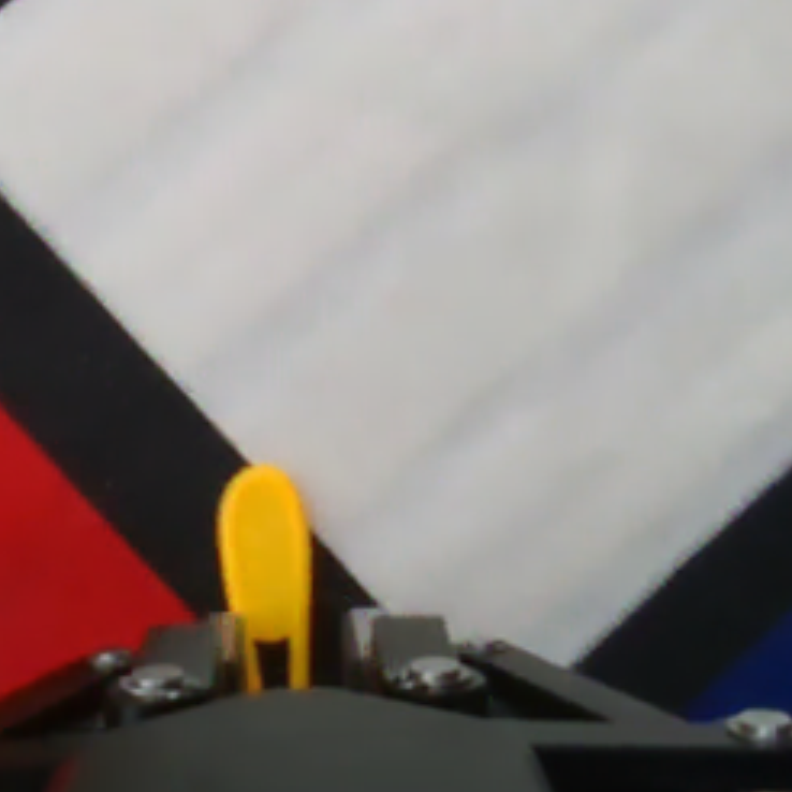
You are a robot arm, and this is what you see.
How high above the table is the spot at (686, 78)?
It's 0.0 centimeters up.
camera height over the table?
It's 27.5 centimeters up.
